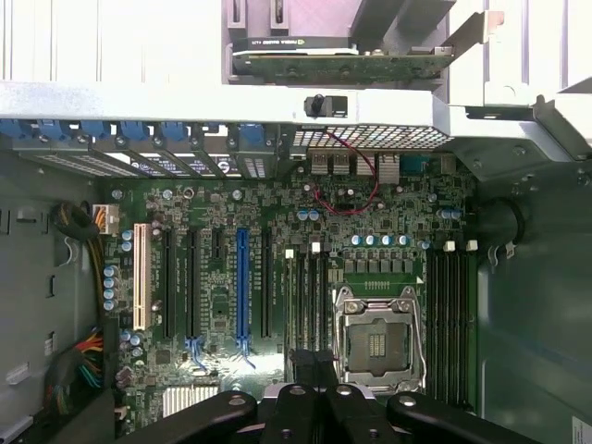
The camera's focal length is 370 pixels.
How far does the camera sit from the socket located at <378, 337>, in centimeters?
The socket located at <378, 337> sits about 31.7 centimeters away.

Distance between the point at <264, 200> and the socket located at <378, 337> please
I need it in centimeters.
Straight line: 15.5 centimeters.

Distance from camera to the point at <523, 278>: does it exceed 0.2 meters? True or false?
True.

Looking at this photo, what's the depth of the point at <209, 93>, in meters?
0.163 meters.

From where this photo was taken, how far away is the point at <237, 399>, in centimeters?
It's 9.3 centimeters away.

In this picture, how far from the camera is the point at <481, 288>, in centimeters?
The point at <481, 288> sits about 32.4 centimeters away.

